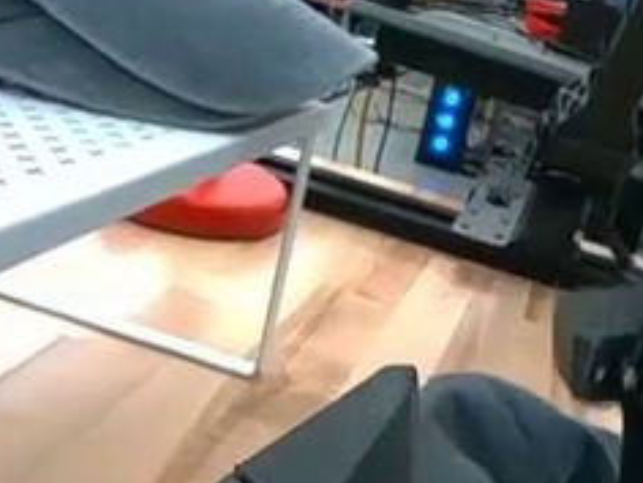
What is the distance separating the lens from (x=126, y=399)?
449 millimetres

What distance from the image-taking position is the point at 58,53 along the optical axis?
0.33 metres

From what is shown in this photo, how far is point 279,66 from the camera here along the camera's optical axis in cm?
36.2

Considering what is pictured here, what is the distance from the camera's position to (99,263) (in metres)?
0.60

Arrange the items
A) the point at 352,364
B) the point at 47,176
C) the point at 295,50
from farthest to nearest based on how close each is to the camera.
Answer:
the point at 352,364 → the point at 295,50 → the point at 47,176

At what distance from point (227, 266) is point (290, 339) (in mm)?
109

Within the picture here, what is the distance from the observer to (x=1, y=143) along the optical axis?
11.16 inches

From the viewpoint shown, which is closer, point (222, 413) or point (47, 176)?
point (47, 176)

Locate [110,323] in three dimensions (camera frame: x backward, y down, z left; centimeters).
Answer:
(-52.4, 4.6, 11.4)

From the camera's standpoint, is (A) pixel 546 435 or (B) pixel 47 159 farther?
(A) pixel 546 435

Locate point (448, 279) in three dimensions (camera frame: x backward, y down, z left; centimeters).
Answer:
(-68.6, 3.0, -10.0)

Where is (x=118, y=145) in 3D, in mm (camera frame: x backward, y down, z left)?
(-304, -31, 63)

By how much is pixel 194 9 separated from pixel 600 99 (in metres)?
0.44

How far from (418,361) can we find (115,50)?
0.29 m

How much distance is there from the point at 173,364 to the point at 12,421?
0.10m

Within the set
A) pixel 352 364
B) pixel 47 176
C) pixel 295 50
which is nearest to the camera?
pixel 47 176

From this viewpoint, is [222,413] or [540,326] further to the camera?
[540,326]

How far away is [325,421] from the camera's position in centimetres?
8.9

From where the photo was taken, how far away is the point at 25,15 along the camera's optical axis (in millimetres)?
334

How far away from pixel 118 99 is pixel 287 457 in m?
0.27

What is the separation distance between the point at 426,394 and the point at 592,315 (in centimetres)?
8.4

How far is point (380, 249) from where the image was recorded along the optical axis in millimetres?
715

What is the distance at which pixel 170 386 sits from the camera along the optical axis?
18.41 inches
